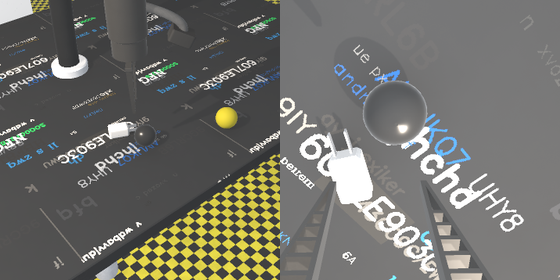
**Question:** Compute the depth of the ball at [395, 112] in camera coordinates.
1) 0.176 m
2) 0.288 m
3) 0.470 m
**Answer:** 1

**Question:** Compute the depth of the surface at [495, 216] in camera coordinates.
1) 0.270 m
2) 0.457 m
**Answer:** 1

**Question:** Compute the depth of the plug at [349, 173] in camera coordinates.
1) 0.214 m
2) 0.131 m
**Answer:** 1

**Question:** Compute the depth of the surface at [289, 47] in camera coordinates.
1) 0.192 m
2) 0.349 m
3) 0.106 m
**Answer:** 1

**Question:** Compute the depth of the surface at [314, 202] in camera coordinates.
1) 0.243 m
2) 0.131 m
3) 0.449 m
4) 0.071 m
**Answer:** 1

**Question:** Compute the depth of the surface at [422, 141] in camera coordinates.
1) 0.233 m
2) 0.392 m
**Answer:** 1

